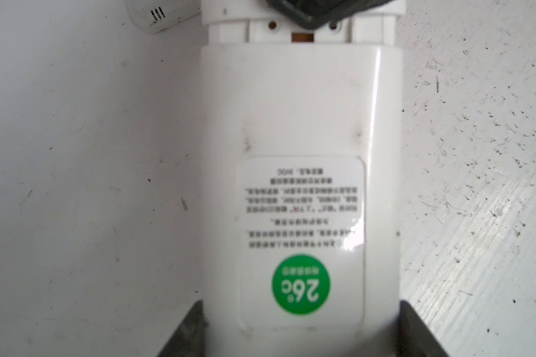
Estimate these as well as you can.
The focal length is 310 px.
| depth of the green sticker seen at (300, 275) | 0.080 m |
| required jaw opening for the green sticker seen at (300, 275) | 0.015 m |
